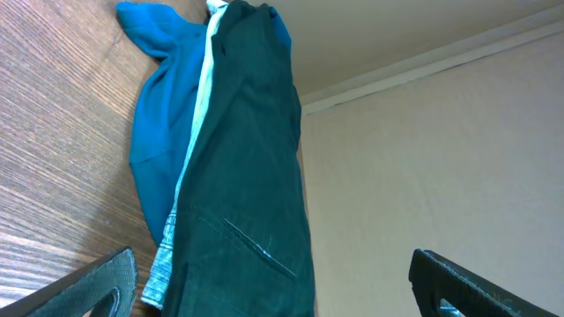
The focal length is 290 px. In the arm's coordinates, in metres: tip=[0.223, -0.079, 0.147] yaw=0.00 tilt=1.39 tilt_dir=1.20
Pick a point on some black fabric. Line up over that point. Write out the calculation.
Black fabric: at (241, 145)
Spot straight below the gripper: (9, 313)
Error right in the image: about 0.090 m
Error up in the image: about 0.174 m
Image right, in the arm's axes = (cos(yaw), sin(yaw)) = (cos(0.00), sin(0.00)) = (1.000, 0.000)
Image up, in the arm's axes = (-sin(yaw), cos(yaw)) = (0.000, 1.000)
Move = error right * image right + error up * image up = 0.090 * (1.000, 0.000) + 0.174 * (0.000, 1.000) = (0.090, 0.174) m
Goal = tip + move = (0.223, -0.079) + (0.090, 0.174) = (0.313, 0.095) m
Length of the move = sqrt(0.090^2 + 0.174^2) = 0.196 m
Lined up to begin with (within 0.02 m)? 0.196 >= 0.02, so no
